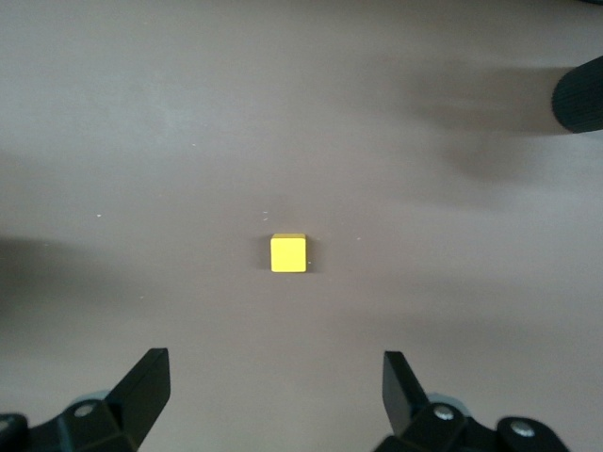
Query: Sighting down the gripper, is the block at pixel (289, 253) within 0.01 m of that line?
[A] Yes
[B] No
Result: B
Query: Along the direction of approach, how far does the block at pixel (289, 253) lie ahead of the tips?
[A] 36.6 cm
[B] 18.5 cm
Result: A
